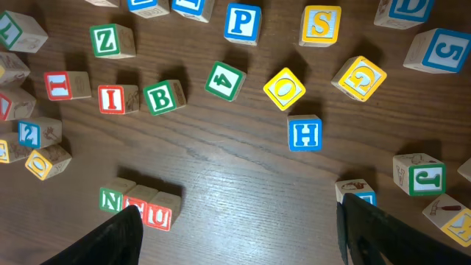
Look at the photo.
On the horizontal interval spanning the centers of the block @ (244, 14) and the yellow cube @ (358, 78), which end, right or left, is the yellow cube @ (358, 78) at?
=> right
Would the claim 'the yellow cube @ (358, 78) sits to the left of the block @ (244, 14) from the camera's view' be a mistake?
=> yes
